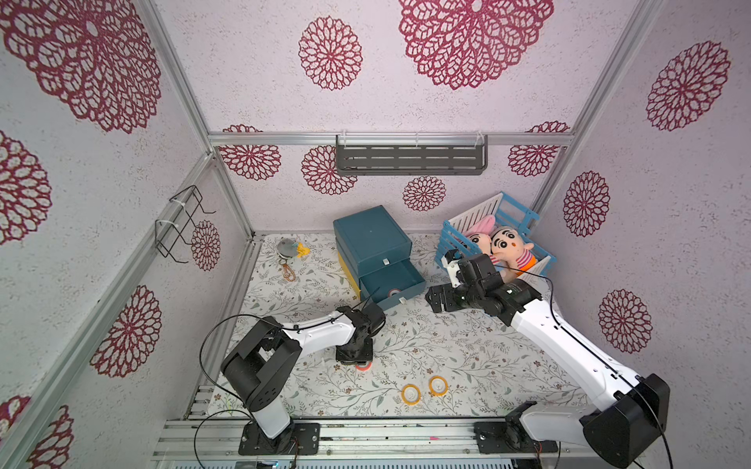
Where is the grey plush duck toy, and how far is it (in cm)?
(286, 247), 110.9 cm
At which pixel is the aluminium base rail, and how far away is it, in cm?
(341, 439), 76.8 cm
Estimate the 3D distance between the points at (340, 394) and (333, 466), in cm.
16.8
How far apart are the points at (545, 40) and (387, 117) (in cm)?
45.5
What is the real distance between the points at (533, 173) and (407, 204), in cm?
47.9
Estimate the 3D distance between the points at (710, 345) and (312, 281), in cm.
104.3
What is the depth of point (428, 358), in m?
0.897
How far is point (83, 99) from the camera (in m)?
0.559
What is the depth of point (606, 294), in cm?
85.2
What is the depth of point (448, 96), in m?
0.872
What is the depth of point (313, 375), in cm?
86.5
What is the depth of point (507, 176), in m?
1.099
